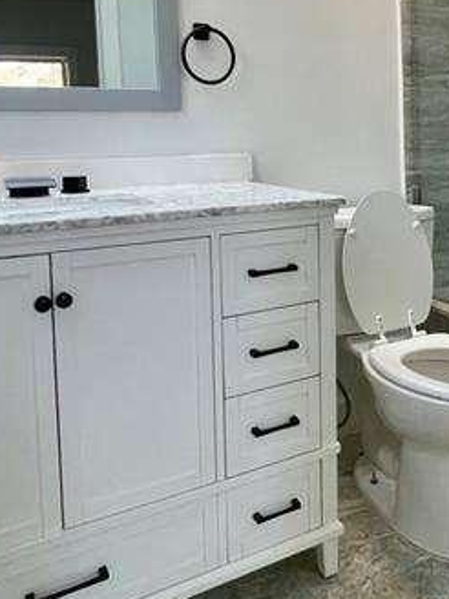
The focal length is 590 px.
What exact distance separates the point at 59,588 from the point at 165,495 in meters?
0.24

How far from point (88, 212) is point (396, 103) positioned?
132 centimetres

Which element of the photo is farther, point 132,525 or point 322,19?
point 322,19

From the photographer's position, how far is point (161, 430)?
136cm

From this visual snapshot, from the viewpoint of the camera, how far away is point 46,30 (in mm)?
1554

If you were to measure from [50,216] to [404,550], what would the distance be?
1.28 metres

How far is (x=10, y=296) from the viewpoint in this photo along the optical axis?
1189 mm

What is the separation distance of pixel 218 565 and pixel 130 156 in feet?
3.45

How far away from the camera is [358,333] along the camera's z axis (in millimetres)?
1904

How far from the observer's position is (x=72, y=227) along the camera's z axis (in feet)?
3.88

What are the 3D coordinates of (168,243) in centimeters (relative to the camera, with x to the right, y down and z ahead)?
(-11, -13, 127)

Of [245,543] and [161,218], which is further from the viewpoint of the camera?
[245,543]

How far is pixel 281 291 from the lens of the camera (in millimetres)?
1394

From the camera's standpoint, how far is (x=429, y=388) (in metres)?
1.48

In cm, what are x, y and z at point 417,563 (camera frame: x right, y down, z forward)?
(52, 67, 165)

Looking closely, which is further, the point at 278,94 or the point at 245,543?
the point at 278,94

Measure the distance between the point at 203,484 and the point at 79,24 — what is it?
1.21 meters

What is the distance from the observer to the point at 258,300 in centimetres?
137

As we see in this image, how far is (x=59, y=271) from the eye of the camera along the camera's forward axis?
121cm

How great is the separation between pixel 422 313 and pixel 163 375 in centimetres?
95

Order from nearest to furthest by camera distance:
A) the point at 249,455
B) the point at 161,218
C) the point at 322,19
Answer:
the point at 161,218 → the point at 249,455 → the point at 322,19

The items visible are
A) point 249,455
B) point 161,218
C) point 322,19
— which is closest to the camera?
point 161,218

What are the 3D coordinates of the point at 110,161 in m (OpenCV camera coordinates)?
(-0.31, -0.40, 1.69)
